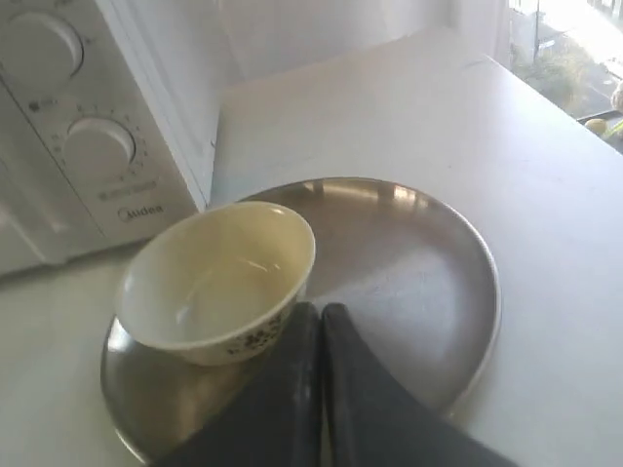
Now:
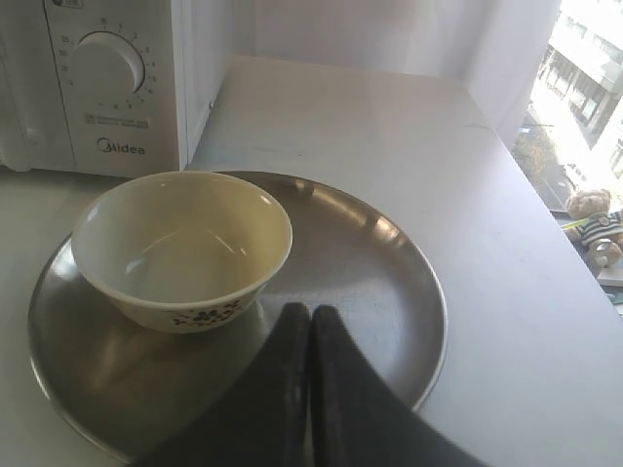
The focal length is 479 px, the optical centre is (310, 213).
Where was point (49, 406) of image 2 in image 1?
[145, 466]
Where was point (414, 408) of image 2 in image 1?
[484, 362]
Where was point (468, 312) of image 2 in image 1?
[515, 250]
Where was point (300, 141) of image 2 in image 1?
[306, 144]
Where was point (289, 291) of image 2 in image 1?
[332, 288]
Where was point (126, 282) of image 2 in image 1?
[179, 331]
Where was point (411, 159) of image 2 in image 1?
[417, 120]
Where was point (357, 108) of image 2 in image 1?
[351, 92]
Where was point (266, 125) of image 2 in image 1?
[270, 141]
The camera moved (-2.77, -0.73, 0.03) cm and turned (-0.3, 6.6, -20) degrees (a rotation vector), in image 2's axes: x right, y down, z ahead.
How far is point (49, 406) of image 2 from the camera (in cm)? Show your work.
In image 1: (145, 466)
Lens distortion: small
With the camera's turn undone = (145, 466) rotated by (0.3, -6.6, 20) degrees = (-1, 392)
Parallax in x = -1 - 49 = -50 px
Pixels from centre = -1 - 310 = -311 px
Depth = (focal length * move right - pixels from centre * move ahead) / parallax = (479 * (-2.77) - (-311) * 0.03) / (-50) = (-1326.83 - (-9.33)) / (-50) = -1317.5 / (-50) = 26.4 cm
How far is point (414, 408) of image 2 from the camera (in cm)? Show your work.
In image 1: (484, 362)
Lens distortion: small
With the camera's turn undone = (484, 362) rotated by (0.3, -6.6, 20) degrees = (366, 395)
Parallax in x = 366 - 414 = -48 px
Pixels from centre = 366 - 310 = 56 px
Depth = (focal length * move right - pixels from centre * move ahead) / parallax = (479 * (-2.77) - 56 * 0.03) / (-48) = (-1326.83 - 1.68) / (-48) = -1328.51 / (-48) = 27.7 cm
